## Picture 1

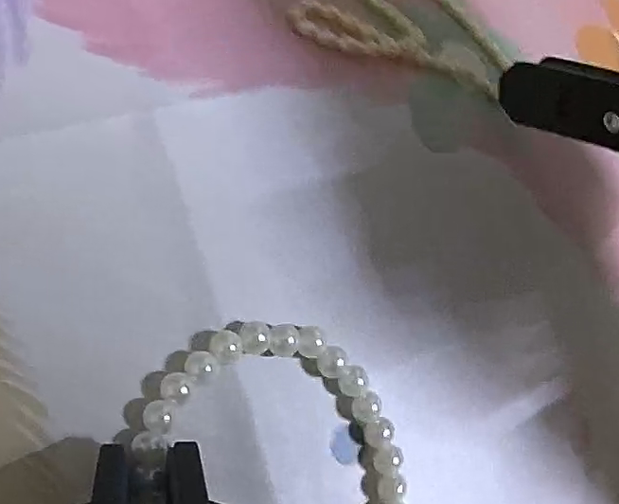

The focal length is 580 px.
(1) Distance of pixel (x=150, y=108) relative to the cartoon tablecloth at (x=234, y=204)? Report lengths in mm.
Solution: roughly 34 mm
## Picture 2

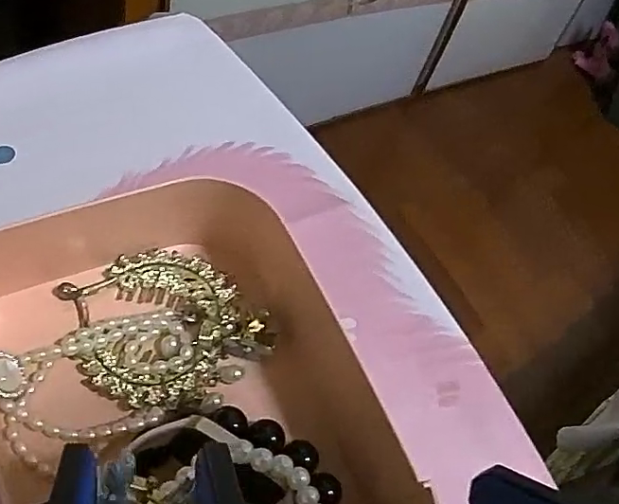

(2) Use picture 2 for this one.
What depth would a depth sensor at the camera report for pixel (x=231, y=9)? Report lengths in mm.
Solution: Roughly 853 mm from the viewpoint.
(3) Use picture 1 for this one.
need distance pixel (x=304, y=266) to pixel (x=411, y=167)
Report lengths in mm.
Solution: I get 50 mm.
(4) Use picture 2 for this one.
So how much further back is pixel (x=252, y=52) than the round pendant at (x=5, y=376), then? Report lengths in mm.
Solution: About 776 mm.
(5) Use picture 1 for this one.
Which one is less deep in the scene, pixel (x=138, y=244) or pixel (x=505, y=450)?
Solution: Pixel (x=138, y=244), it seems.
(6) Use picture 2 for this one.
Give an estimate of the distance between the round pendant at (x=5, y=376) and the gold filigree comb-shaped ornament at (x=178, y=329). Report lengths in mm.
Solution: Close to 72 mm.
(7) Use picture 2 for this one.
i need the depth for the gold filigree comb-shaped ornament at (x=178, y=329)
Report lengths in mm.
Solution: The depth is 231 mm.
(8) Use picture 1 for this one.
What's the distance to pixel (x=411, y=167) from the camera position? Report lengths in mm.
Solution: Roughly 174 mm.
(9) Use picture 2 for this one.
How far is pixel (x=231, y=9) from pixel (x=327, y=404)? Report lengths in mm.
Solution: Somewhere around 774 mm.
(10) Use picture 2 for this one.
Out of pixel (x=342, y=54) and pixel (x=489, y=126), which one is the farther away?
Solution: Pixel (x=489, y=126), by depth.
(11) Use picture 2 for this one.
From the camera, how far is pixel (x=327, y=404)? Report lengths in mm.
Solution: Pixel (x=327, y=404) sits about 222 mm away.
